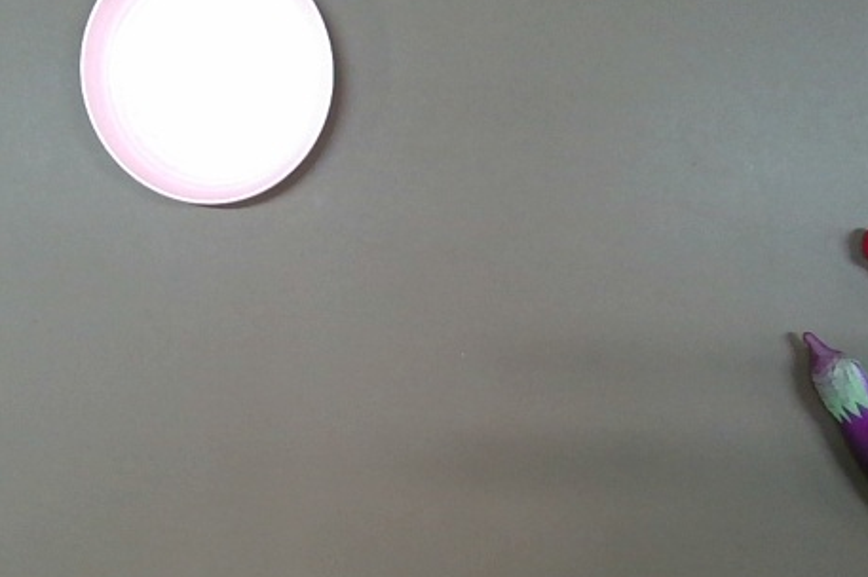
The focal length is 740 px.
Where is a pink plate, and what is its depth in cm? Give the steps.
Pixel: (204, 55)
Endpoints: (91, 13), (322, 128)
Size in the image = sqrt((322 - 91)**2 + (128 - 13)**2) = 258 px
Actual size ~ 19.9 cm
Distance = focal length * actual size / size in the image = 740 * 19.9 / 258 = 57.1 cm
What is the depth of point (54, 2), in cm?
58.5
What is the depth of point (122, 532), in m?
0.664
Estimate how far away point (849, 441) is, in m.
0.606
